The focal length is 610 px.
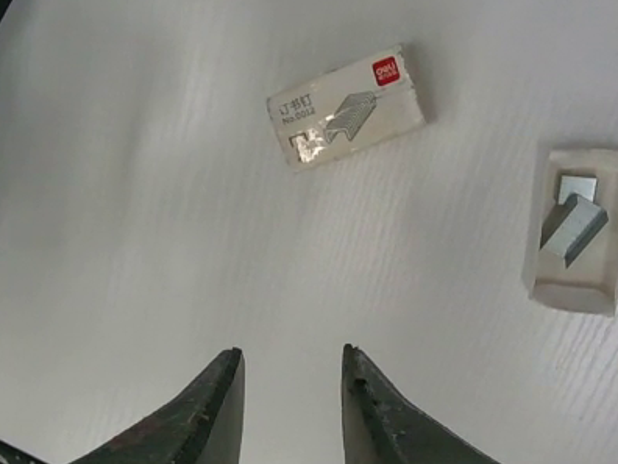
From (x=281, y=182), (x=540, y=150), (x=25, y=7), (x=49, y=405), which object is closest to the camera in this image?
(x=540, y=150)

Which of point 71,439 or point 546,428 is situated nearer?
point 546,428

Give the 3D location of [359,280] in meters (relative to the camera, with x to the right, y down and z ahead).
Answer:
(0.021, 0.020, 0.255)

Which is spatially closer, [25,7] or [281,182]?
[281,182]

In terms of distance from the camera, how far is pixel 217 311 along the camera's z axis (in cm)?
27.8

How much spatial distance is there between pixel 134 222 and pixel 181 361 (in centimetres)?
6.9

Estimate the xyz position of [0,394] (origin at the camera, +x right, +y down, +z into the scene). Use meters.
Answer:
(-0.170, 0.089, 0.329)

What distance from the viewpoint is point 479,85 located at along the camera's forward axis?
0.228 m

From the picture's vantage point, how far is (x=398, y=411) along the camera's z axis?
3.94 inches

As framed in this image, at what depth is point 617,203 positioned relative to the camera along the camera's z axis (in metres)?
0.217

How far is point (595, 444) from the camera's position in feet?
0.782

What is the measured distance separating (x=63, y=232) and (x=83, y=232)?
0.012 metres

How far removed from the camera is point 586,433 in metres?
0.239

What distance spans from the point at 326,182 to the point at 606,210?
4.14 inches

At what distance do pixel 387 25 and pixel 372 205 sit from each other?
6.8cm

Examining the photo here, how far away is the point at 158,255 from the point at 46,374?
0.100 meters

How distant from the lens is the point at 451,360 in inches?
9.83

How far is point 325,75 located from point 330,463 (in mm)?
171

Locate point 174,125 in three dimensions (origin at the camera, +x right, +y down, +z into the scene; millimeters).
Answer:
(-58, -45, 267)

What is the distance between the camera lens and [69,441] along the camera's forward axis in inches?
12.62

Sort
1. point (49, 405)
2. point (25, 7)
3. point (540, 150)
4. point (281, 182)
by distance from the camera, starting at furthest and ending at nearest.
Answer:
1. point (49, 405)
2. point (25, 7)
3. point (281, 182)
4. point (540, 150)

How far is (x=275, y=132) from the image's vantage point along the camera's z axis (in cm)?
23.5

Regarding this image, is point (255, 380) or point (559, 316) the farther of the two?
point (255, 380)
